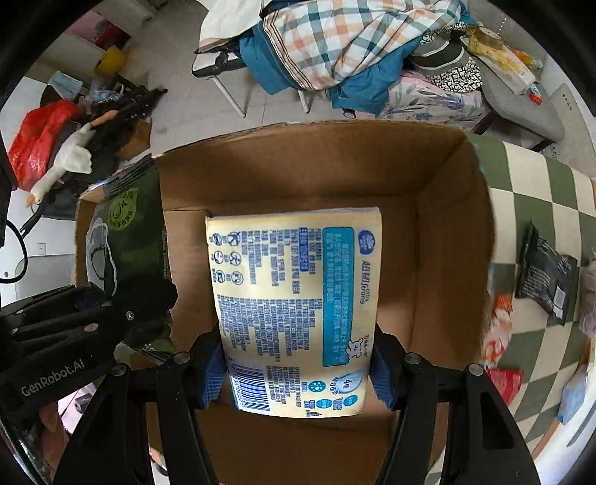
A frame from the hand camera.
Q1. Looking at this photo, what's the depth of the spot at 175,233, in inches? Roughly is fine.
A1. approx. 10 inches

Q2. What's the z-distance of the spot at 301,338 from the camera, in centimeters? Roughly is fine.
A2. approx. 8 centimeters

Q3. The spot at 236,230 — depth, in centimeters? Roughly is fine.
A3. approx. 8 centimeters

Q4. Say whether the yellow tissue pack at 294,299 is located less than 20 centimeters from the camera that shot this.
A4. yes

